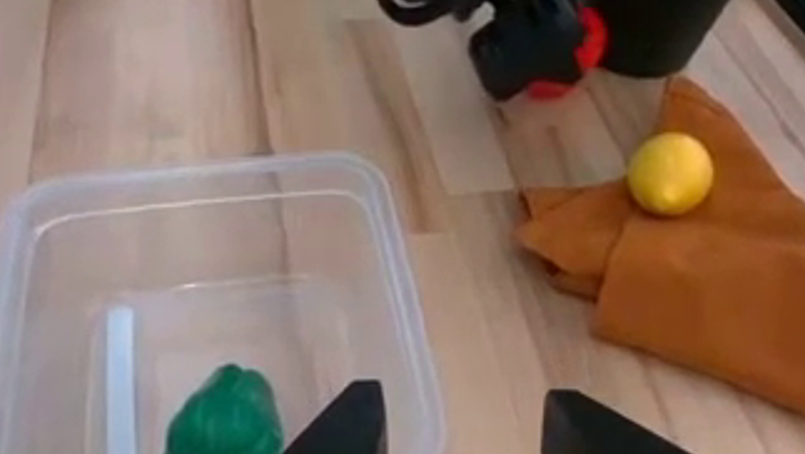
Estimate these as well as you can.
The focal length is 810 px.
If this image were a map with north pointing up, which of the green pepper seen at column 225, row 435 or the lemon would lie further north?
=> The lemon
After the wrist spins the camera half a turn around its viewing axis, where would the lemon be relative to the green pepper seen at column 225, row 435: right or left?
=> Left
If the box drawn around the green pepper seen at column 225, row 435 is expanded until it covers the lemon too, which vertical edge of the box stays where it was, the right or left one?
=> Left
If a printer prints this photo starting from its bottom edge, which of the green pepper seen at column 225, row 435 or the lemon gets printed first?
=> The green pepper
